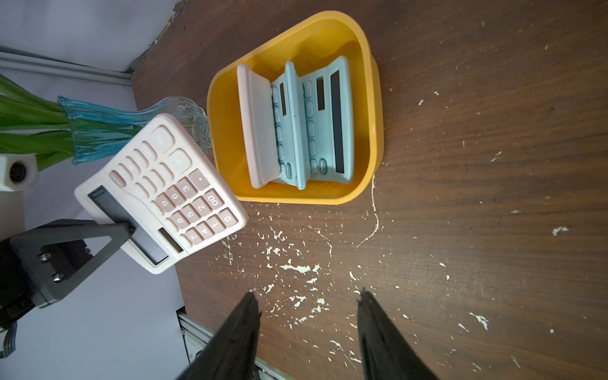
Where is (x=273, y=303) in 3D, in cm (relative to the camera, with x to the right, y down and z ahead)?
(-5.9, 20.7, 40.3)

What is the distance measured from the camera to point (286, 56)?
241mm

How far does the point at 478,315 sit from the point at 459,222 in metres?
0.091

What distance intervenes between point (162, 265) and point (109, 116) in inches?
8.79

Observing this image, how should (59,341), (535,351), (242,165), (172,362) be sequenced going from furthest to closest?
(172,362), (59,341), (242,165), (535,351)

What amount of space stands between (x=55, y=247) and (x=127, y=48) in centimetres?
53.9

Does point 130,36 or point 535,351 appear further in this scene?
point 130,36

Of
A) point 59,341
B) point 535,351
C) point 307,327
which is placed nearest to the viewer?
point 535,351

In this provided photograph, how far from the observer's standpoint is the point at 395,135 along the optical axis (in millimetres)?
227

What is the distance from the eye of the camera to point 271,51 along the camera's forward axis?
23.0 centimetres

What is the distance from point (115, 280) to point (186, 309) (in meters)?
0.212

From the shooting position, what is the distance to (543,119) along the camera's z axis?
0.164 meters

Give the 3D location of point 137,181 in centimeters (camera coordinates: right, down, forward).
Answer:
(-16.1, -0.3, 20.6)

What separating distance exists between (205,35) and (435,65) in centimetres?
38.1

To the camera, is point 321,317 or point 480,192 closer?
point 480,192

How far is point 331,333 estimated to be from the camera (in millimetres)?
332

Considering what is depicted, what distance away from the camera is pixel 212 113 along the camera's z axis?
0.302m

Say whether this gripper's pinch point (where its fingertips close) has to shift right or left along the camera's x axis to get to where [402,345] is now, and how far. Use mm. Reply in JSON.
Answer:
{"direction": "right", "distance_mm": 29}

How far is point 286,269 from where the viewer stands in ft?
1.195

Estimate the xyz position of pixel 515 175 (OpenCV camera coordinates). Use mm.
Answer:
(178, -8, 179)

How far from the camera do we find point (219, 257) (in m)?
0.493

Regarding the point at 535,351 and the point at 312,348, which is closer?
the point at 535,351

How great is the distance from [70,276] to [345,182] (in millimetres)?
283

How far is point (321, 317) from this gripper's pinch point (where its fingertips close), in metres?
0.283

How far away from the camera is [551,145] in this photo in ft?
0.540

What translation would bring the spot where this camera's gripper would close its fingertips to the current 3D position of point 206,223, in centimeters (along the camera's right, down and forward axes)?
(-10.0, -1.5, 12.0)

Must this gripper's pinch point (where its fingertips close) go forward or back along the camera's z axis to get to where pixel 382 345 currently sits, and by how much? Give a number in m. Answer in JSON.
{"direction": "back", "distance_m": 0.028}
